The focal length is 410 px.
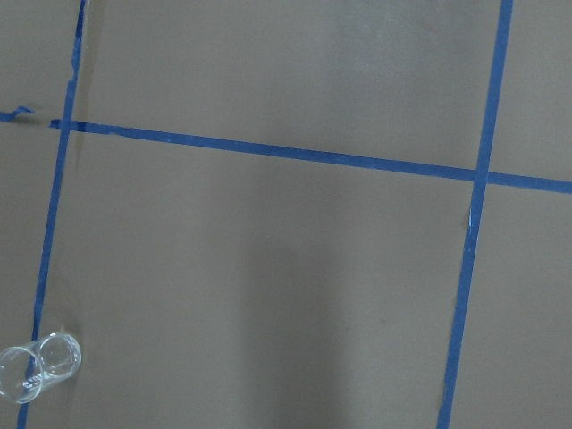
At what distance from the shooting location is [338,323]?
376mm

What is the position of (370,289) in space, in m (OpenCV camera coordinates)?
(0.075, 0.068, 0.372)

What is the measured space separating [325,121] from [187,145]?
0.135 metres

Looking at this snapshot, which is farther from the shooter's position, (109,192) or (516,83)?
(109,192)

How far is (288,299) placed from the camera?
0.383 meters

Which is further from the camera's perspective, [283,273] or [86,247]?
[86,247]

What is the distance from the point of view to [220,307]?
39.3cm

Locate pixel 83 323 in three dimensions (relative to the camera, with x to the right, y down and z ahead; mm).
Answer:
(-204, 111, 413)

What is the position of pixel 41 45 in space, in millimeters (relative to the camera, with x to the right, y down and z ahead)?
(-254, -174, 425)

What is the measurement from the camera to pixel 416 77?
36.9cm

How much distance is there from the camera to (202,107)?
0.398 meters

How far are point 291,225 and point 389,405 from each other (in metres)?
0.182

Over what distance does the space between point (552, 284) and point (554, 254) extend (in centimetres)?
2.6

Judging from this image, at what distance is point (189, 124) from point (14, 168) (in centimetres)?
19.5

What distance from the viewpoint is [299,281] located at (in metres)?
0.382

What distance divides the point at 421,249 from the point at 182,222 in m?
0.224

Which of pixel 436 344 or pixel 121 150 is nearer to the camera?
pixel 436 344

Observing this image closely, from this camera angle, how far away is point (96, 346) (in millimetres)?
411

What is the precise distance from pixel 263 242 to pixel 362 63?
0.188m

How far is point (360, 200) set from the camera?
14.75 inches

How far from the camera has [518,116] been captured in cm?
35.6
